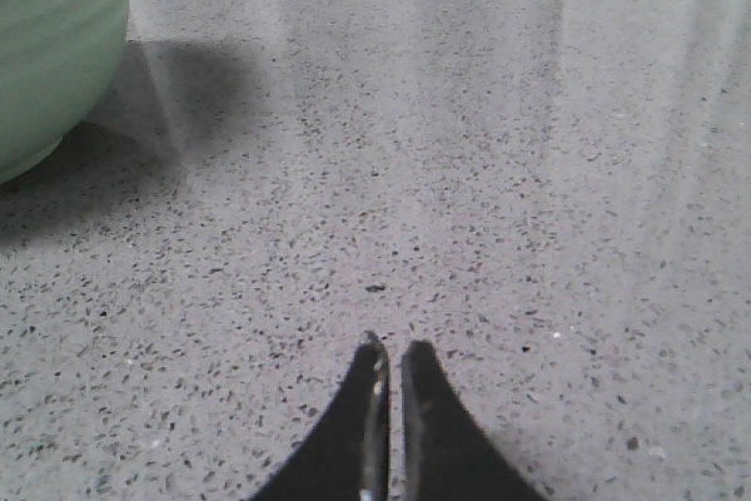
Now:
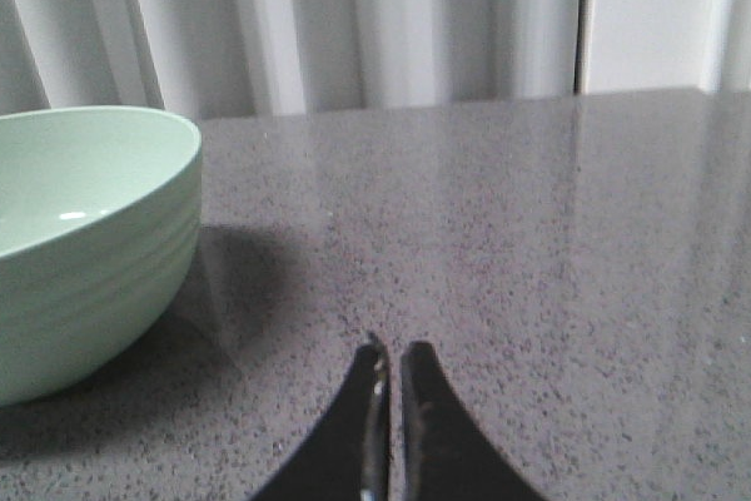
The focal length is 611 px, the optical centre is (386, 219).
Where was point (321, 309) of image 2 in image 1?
[277, 113]
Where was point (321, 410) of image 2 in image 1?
[275, 201]
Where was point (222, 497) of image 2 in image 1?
[164, 281]
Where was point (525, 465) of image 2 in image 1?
[498, 243]
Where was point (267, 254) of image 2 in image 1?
[218, 65]
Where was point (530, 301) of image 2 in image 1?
[509, 99]
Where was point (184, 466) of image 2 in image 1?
[121, 254]
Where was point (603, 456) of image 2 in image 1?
[584, 232]
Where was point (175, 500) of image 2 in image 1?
[111, 285]
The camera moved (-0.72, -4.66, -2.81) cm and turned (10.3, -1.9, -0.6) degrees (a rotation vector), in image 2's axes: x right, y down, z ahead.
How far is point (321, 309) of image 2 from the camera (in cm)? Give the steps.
Match in image 1: (277, 113)
Lens distortion: small
With the camera's turn undone = (277, 113) rotated by (-10.3, 1.9, 0.6) degrees = (300, 223)
Parallax in y = 223 - 309 = -86 px
Pixels from centre = 223 - 219 = 4 px
Depth = (focal length * move down - pixels from centre * move ahead) / parallax = (611 * (-4.66) - 4 * (-2.81)) / (-86) = (-2847.26 - (-11.24)) / (-86) = -2836.02 / (-86) = 33.0 cm
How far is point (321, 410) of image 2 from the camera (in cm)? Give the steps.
Match in image 1: (275, 201)
Lens distortion: small
With the camera's turn undone = (275, 201) rotated by (-10.3, 1.9, 0.6) degrees = (294, 310)
Parallax in y = 310 - 410 = -100 px
Pixels from centre = 310 - 219 = 91 px
Depth = (focal length * move down - pixels from centre * move ahead) / parallax = (611 * (-4.66) - 91 * (-2.81)) / (-100) = (-2847.26 - (-255.71)) / (-100) = -2591.55 / (-100) = 25.9 cm
